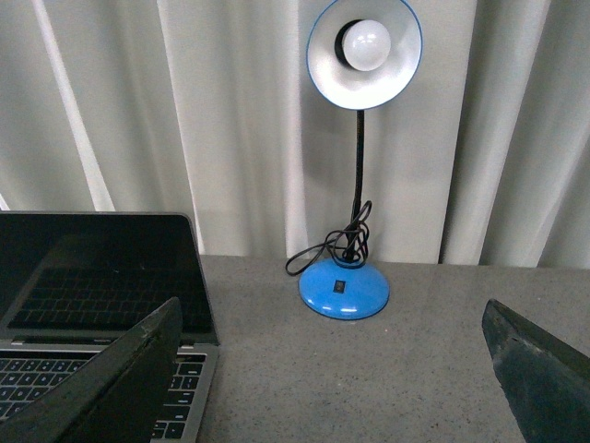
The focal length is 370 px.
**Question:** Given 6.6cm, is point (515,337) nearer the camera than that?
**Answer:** No.

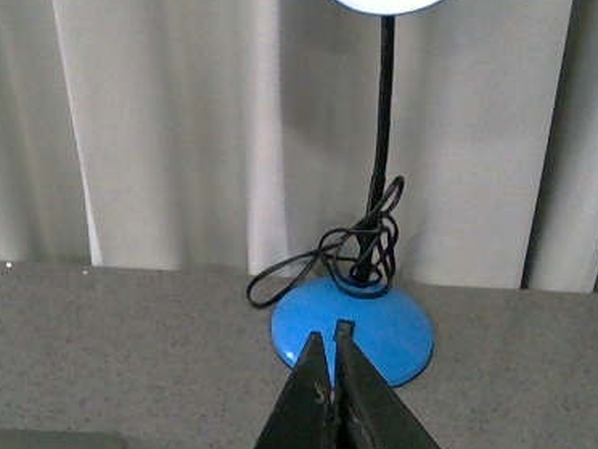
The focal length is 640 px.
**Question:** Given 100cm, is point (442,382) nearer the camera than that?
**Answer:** Yes.

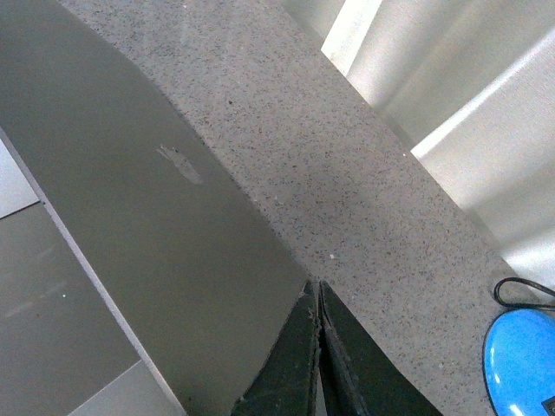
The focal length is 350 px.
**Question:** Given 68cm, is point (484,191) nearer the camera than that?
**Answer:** Yes.

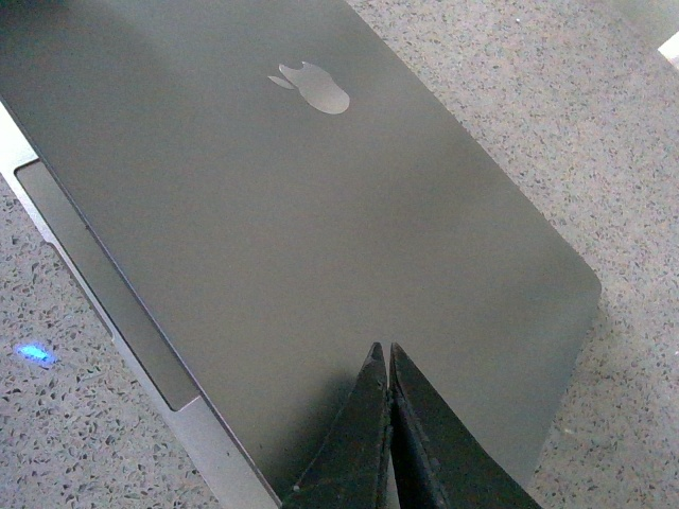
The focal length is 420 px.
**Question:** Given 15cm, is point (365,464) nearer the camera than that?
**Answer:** Yes.

